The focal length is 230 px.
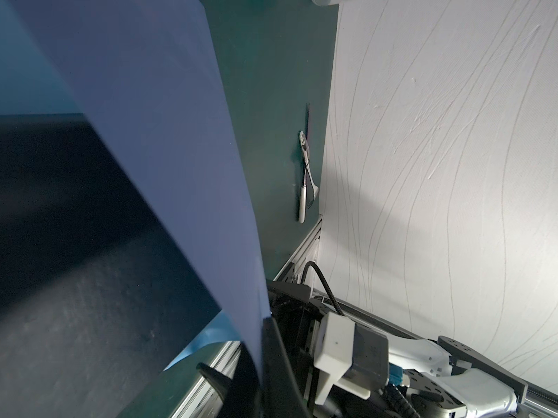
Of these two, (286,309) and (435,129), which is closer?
(286,309)

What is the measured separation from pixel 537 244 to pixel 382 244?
0.285 meters

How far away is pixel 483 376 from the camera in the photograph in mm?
411

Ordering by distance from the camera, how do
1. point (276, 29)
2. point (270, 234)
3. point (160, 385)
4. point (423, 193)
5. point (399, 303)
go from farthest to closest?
point (399, 303) → point (423, 193) → point (270, 234) → point (276, 29) → point (160, 385)

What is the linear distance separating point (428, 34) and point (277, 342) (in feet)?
1.894

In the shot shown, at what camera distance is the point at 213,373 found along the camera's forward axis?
0.225 m

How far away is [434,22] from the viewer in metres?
0.439

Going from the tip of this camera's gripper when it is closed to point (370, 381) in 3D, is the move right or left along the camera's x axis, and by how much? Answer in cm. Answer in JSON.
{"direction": "right", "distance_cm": 7.5}

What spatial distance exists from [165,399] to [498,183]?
0.663 meters

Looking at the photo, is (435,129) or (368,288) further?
(368,288)

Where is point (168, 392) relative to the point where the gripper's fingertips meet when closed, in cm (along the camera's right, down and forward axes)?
(-11.5, 14.3, 16.2)

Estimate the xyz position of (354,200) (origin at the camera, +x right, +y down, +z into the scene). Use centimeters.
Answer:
(20.1, -2.3, 65.4)

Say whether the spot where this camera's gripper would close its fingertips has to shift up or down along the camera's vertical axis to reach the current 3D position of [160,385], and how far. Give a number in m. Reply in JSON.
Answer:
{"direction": "down", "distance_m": 0.126}

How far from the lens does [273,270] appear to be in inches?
17.74

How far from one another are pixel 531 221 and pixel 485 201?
0.269 ft

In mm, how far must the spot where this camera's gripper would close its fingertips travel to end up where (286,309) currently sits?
208

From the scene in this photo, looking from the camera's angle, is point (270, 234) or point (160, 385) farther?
point (270, 234)

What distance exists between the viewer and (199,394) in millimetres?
318

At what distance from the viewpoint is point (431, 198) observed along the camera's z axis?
569mm

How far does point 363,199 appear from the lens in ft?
2.107

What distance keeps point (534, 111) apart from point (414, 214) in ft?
0.858

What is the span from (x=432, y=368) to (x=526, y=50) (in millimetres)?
521

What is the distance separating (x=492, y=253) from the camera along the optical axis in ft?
1.854

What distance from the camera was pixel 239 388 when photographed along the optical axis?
2.45 inches

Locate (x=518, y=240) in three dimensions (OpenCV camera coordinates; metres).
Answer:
(0.497, 0.062, 0.535)

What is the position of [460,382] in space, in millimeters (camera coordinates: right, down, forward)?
(273, 246, 387)

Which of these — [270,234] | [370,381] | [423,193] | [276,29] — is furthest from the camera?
[423,193]
